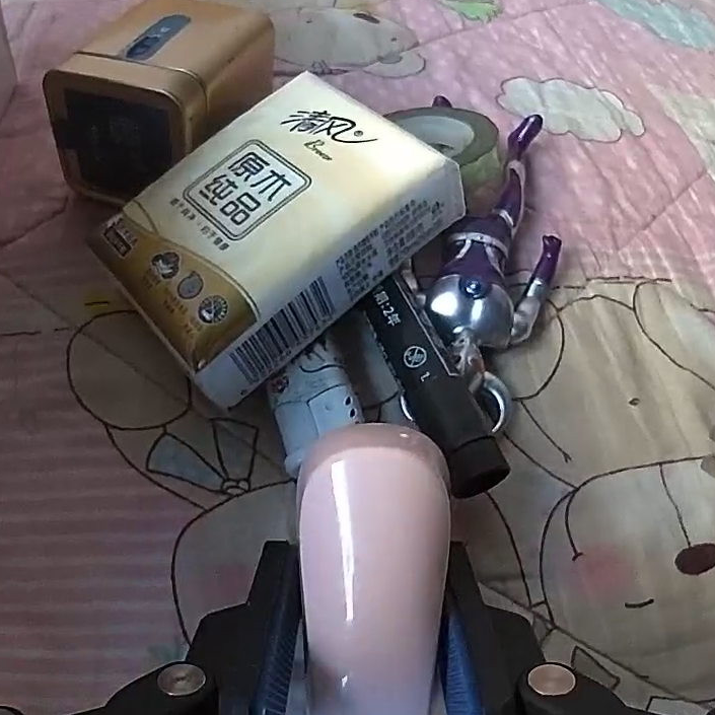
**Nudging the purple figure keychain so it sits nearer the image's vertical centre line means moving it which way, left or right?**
left

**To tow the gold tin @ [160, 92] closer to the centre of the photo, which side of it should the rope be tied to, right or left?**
right

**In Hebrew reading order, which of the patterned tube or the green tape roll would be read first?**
the green tape roll

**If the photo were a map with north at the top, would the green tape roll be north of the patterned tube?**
yes

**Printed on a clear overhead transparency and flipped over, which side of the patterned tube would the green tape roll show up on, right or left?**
left

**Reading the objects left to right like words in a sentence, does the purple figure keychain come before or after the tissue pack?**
after

